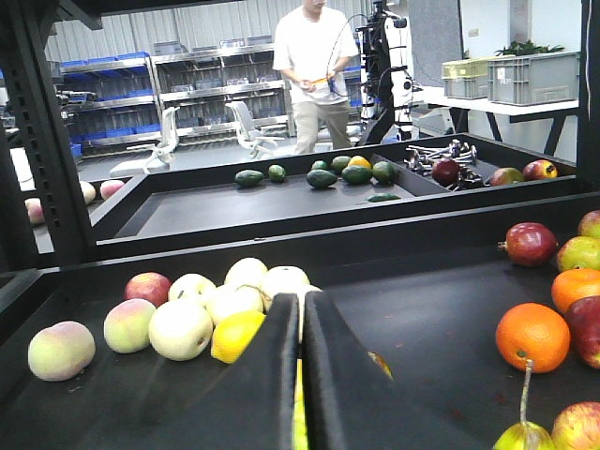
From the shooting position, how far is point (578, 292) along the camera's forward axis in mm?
592

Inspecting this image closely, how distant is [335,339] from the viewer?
0.091 meters

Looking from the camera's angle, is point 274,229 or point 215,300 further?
point 274,229

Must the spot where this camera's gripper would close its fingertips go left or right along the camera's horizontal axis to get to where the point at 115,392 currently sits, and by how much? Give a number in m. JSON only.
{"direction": "left", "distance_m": 0.234}

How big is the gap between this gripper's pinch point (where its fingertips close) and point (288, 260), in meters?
0.750

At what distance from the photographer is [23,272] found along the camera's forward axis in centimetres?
86.2

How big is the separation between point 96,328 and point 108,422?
0.249 metres

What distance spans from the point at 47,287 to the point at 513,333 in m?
0.757

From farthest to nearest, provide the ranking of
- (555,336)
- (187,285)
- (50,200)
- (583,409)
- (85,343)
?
(50,200), (187,285), (85,343), (555,336), (583,409)

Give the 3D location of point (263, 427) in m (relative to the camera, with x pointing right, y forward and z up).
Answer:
(-0.005, 0.062, -0.029)

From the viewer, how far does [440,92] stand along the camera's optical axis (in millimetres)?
3232

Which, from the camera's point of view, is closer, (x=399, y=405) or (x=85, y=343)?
(x=399, y=405)

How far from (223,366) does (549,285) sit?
0.507 m

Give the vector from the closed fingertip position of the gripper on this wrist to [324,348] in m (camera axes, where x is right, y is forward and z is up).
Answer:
(0.005, -0.032, 0.004)

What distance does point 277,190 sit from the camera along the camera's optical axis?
1.471 meters

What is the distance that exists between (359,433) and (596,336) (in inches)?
22.50

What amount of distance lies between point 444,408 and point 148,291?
474mm

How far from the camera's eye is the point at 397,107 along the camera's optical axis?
2446 mm

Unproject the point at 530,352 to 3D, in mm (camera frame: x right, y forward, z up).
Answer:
(253, 512, -154)

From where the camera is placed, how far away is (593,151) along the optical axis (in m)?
0.932

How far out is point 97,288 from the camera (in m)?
0.857

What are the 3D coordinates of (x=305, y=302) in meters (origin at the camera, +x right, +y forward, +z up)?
(0.002, 0.113, -0.022)

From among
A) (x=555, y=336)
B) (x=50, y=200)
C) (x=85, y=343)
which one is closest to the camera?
(x=555, y=336)

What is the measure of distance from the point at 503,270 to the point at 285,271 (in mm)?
374

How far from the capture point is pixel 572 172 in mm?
1047

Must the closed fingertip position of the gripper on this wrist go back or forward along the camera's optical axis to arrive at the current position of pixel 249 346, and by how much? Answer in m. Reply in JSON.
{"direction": "back", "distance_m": 0.033}

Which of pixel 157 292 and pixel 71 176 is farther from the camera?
pixel 71 176
